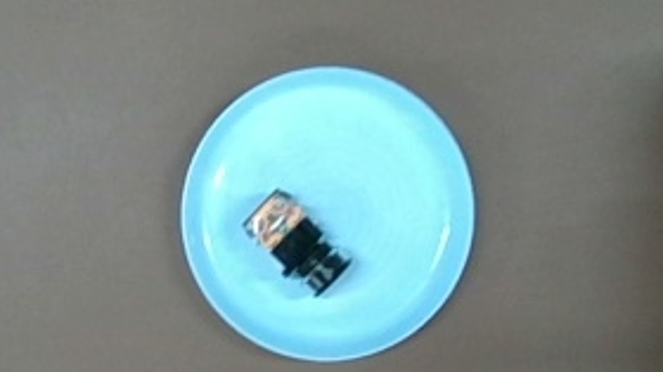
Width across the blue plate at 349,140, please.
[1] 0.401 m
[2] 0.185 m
[2] 0.185 m
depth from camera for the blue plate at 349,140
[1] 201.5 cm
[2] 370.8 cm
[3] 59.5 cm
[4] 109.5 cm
[3] 59.5 cm
